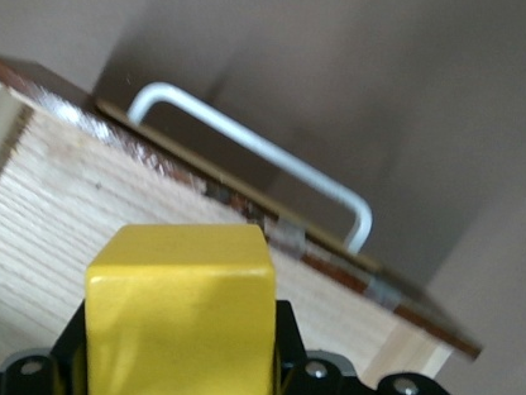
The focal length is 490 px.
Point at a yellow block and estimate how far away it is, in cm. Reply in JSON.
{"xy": [181, 295], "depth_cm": 13.2}
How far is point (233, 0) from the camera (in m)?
0.422
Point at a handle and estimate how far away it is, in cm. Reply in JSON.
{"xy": [156, 93], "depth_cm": 29.7}
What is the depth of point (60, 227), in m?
0.342
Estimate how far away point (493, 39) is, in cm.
41.5
